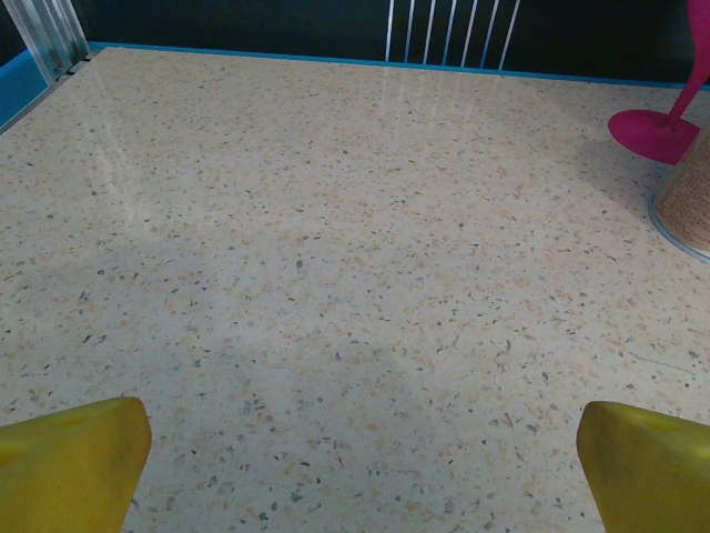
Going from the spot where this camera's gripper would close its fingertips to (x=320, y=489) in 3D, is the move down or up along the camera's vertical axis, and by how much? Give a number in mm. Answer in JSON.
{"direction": "down", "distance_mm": 45}

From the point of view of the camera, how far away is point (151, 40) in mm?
426

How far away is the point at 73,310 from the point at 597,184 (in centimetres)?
31.1

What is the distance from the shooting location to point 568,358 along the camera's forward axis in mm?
193

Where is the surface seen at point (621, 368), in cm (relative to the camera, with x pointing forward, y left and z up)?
(19.1, -11.9, -4.5)

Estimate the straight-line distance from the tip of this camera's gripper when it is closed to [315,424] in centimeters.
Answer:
8.3

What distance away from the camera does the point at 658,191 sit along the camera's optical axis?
0.914 feet

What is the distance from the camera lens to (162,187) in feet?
0.865

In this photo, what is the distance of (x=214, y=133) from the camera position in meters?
0.307

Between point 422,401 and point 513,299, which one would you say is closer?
point 422,401

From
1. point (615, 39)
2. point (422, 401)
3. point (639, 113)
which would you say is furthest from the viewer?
point (615, 39)

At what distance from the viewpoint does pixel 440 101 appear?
1.150 feet

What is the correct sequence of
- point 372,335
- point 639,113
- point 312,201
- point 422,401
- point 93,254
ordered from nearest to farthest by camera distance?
point 422,401 → point 372,335 → point 93,254 → point 312,201 → point 639,113

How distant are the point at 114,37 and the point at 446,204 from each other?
38.9cm

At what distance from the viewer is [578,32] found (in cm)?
39.1

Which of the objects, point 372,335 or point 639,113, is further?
point 639,113

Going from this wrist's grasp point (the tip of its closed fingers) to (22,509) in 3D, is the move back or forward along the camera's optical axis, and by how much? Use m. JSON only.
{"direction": "back", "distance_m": 0.031}

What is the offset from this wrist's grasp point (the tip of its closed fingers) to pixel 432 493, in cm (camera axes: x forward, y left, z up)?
(6.1, -2.6, -4.7)

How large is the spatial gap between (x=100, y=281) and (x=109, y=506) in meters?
0.157

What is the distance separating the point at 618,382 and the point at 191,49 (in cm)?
43.6

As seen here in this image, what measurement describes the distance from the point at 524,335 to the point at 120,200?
0.235 metres

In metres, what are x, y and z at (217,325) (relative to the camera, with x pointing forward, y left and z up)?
(0.198, 0.063, -0.028)

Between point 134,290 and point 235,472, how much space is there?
104 mm

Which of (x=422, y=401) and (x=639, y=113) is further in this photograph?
(x=639, y=113)

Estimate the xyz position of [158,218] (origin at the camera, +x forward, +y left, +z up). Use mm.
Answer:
(245, 112, 27)

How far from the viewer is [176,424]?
0.548 feet

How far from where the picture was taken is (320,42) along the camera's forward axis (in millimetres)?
414
